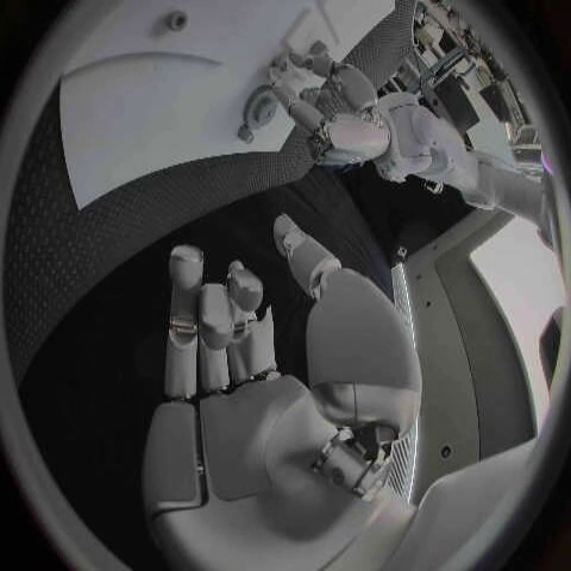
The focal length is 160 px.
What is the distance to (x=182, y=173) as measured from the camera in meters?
0.18

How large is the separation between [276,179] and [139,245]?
1.378ft

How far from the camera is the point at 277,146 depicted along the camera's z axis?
317 mm

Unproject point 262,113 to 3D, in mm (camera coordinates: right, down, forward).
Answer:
(-26, -190, 172)

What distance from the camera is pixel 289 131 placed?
0.30m

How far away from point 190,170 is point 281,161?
28.8cm

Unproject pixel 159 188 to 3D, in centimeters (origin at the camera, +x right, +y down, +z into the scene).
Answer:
(-16.2, -10.3, 16.2)

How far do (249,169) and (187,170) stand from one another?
161 mm

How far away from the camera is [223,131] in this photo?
172mm

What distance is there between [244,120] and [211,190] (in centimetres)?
12.3

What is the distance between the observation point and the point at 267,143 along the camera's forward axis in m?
0.28

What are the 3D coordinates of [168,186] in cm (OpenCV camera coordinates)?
(-15.6, -10.9, 17.2)

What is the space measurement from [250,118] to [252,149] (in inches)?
3.31

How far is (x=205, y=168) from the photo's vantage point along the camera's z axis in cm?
20.9

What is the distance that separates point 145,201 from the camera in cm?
15.4

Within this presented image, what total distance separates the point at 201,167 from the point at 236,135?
6.6 centimetres

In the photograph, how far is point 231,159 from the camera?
0.24 m

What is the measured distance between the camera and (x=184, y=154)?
153mm
